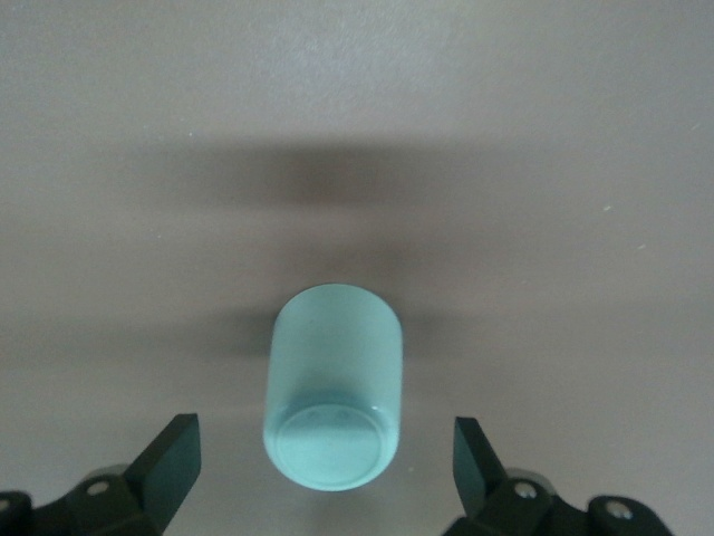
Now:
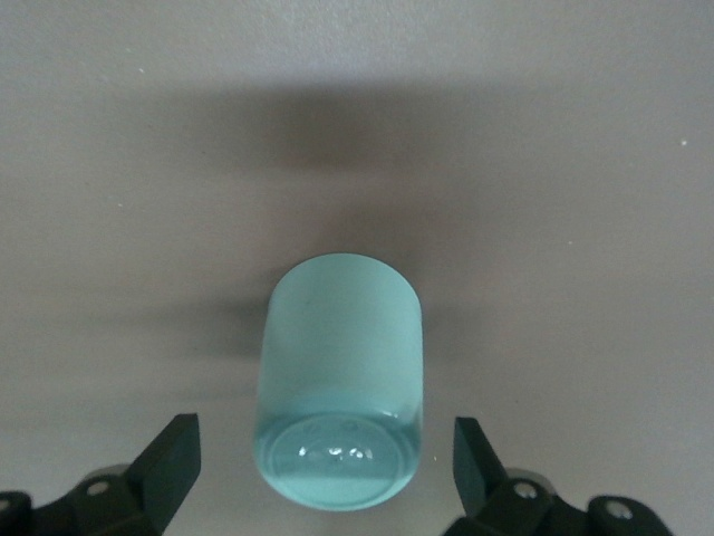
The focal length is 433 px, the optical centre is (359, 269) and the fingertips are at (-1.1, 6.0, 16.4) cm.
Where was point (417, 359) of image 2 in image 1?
[398, 369]
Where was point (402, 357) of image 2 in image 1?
[386, 366]
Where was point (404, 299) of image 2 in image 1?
[390, 320]
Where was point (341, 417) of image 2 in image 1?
[336, 408]
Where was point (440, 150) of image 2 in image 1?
[425, 198]
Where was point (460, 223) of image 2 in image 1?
[439, 259]
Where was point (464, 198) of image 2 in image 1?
[444, 238]
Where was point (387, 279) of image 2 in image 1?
[376, 305]
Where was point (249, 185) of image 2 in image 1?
[261, 225]
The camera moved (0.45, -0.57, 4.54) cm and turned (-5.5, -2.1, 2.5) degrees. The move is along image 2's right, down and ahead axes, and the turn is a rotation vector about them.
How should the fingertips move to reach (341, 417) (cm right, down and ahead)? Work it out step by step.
In image 1: (336, 408)
Lens distortion: small
Corrected for the turn = (336, 408) rotated by (5.5, 2.1, -2.5) degrees = (357, 364)
Shift in y = 364 - 417 = -53 px
Pixels from centre = 364 - 269 = 95 px
Depth = (focal length * move down - pixels from centre * move ahead) / shift = (433 * (-0.57) - 95 * 4.54) / (-53) = (-246.81 - 431.3) / (-53) = -678.11 / (-53) = 12.8 cm
Right of the camera = (x - centre x) * depth / focal length = (341 - 359) * 12.8 / 433 = -0.5 cm
Down from the camera = (y - centre y) * depth / focal length = (417 - 269) * 12.8 / 433 = 4.4 cm
From the fingertips = (right, down, depth) - fingertips = (-0.5, 4.4, 12.8) - (-1.1, 6.0, 16.4) = (0.6, -1.6, -3.6) cm
Is that point where the fingertips would close? no
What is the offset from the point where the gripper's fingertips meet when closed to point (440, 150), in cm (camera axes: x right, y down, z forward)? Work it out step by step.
In image 1: (425, 198)
Lens distortion: small
Corrected for the turn = (425, 198) rotated by (5.5, 2.1, -2.5) degrees = (439, 151)
Shift in x = 439 - 440 = -1 px, too small to triangulate
Depth: about 17.6 cm
Right of the camera = (x - centre x) * depth / focal length = (440 - 359) * 17.6 / 433 = 3.3 cm
Down from the camera = (y - centre y) * depth / focal length = (150 - 269) * 17.6 / 433 = -4.8 cm
From the fingertips = (right, down, depth) - fingertips = (3.3, -4.8, 17.6) - (-1.1, 6.0, 16.4) = (4.4, -10.8, 1.2) cm
Is that point where the fingertips would close? no
